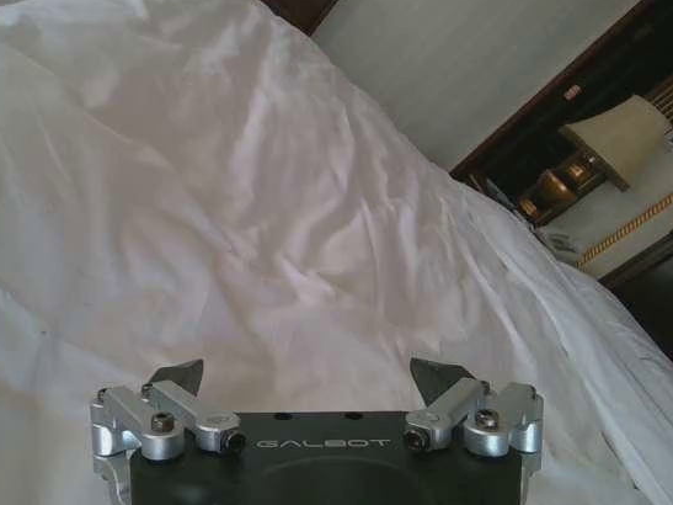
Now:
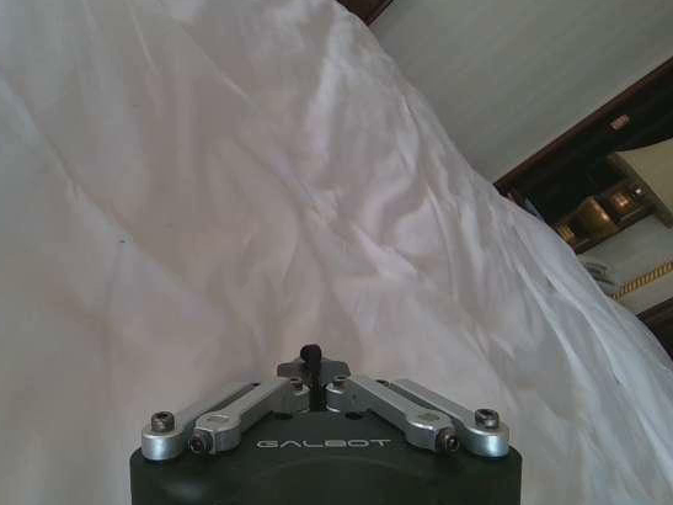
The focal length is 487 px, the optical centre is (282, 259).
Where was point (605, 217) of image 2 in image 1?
[563, 188]
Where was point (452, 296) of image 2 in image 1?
[375, 305]
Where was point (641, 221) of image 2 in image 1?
[598, 187]
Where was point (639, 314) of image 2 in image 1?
[601, 278]
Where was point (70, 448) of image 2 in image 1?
[6, 501]
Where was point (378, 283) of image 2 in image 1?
[294, 311]
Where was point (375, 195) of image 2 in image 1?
[303, 220]
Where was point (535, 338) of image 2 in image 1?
[469, 327]
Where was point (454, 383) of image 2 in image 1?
[363, 390]
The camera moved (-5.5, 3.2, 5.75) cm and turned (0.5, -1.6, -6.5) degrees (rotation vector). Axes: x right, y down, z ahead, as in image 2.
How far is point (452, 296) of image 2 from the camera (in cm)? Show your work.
Match in image 1: (375, 305)
Lens distortion: small
With the camera's turn undone = (375, 305) rotated by (-0.5, 1.6, 6.5) degrees = (383, 321)
Parallax in x = 383 - 452 = -69 px
Pixels from centre = 383 - 282 = 101 px
Depth = (focal length * move right - pixels from centre * move ahead) / parallax = (487 * (-5.5) - 101 * 5.75) / (-69) = (-2678.5 - 580.75) / (-69) = -3259.25 / (-69) = 47.2 cm
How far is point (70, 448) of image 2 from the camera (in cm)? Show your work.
Match in image 1: (6, 501)
Lens distortion: small
With the camera's turn undone = (6, 501) rotated by (-0.5, 1.6, 6.5) degrees = (-3, 471)
Parallax in x = -3 - 70 = -73 px
Pixels from centre = -3 - 282 = -285 px
Depth = (focal length * move right - pixels from centre * move ahead) / parallax = (487 * (-5.5) - (-285) * 5.75) / (-73) = (-2678.5 - (-1638.75)) / (-73) = -1039.75 / (-73) = 14.2 cm
